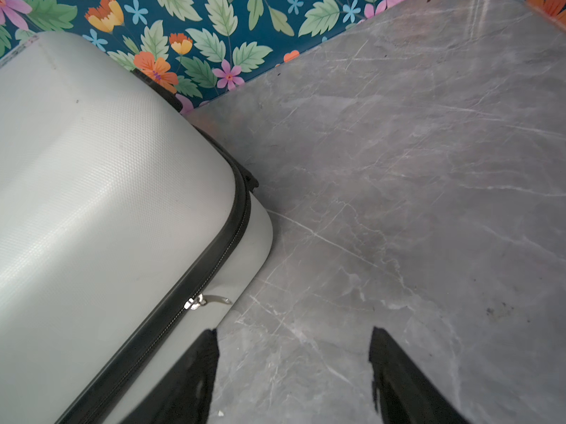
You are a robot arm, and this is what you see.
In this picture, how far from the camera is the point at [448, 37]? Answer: About 311 mm
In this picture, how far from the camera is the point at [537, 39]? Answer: About 260 mm
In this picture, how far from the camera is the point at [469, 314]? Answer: About 190 mm
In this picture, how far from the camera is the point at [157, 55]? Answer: About 439 mm
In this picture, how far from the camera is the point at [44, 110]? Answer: About 154 mm
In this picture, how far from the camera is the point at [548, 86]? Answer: About 234 mm
